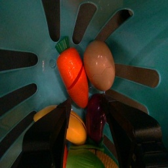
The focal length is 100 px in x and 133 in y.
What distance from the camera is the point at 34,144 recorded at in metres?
0.069

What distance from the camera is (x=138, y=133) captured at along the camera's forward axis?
0.234 ft

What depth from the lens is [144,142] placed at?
0.071 metres

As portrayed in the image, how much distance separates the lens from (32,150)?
0.225 feet
